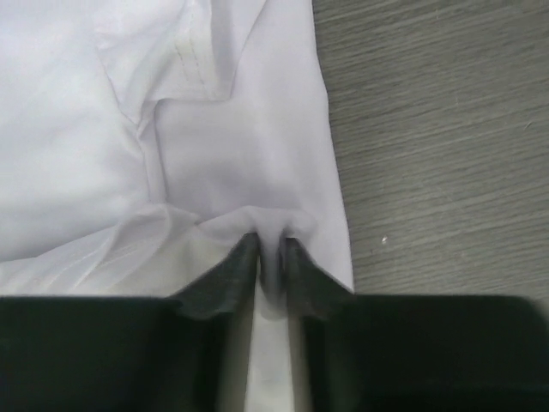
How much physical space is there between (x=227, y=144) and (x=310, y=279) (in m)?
0.095

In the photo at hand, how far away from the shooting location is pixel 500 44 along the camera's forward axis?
15.7 cm

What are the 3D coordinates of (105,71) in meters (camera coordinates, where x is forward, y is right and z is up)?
(0.160, -0.082, 0.064)

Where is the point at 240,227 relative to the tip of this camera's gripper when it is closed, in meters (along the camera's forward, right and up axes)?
(0.011, -0.014, 0.008)

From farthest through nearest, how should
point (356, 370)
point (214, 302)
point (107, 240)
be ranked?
1. point (107, 240)
2. point (214, 302)
3. point (356, 370)

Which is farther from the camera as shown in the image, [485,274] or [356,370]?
[485,274]

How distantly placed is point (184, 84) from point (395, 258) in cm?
13.1

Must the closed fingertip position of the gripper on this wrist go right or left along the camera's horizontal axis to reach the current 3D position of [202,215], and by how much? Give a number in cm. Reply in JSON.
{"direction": "left", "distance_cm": 3.4}

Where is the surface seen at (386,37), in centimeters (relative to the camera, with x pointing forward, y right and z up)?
(16.1, 5.4, 8.1)

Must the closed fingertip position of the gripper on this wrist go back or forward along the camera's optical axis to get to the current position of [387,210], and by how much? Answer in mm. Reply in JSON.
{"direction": "forward", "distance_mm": 19}

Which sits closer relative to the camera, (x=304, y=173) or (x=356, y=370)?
(x=356, y=370)

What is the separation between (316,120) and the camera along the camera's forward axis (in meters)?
0.160

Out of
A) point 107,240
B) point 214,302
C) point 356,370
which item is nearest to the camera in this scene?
point 356,370

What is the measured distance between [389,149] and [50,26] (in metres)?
0.179

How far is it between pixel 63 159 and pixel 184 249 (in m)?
0.075

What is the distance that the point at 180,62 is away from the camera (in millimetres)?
142

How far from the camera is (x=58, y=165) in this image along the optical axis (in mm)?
163

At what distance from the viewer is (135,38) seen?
157mm

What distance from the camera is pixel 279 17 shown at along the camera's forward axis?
0.158 m

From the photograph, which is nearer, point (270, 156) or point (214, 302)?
point (214, 302)

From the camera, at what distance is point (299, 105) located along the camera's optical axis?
0.524 feet

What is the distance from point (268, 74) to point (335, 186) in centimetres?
6.3

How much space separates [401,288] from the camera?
0.562 ft

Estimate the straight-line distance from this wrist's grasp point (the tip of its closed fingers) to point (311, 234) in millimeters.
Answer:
26

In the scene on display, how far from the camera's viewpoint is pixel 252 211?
161 millimetres

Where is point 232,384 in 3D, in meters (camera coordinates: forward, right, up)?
(0.071, -0.009, -0.038)
